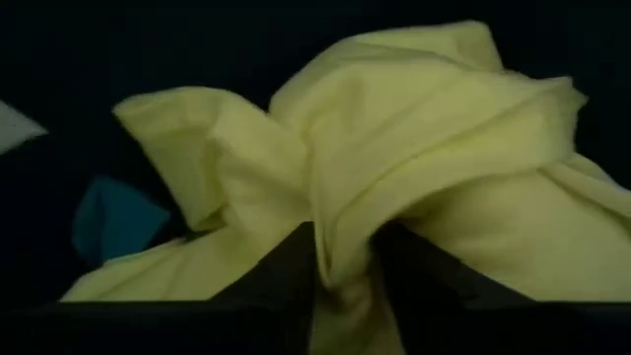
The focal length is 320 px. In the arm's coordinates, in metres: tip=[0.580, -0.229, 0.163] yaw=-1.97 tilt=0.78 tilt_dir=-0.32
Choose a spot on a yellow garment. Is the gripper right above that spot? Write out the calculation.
Yellow garment: at (410, 134)
Going straight down, the gripper lands at: (349, 233)
Offset right in the picture ≈ 0.019 m
Offset up in the picture ≈ 0.022 m
Picture right, in the arm's axes = (cos(yaw), sin(yaw)) = (cos(-1.97), sin(-1.97)) = (-0.389, -0.921)
Picture up, in the arm's axes = (-sin(yaw), cos(yaw)) = (0.921, -0.389)
Move = offset right · picture right + offset up · picture up = 0.019 · (-0.389, -0.921) + 0.022 · (0.921, -0.389) = (0.013, -0.026) m
Target = tip + move = (0.580, -0.229) + (0.013, -0.026) = (0.593, -0.255) m
Length of the move = √(0.013² + (-0.026)²) = 0.029 m
Lined up (within 0.02 m)? 0.029 ≥ 0.02, so no
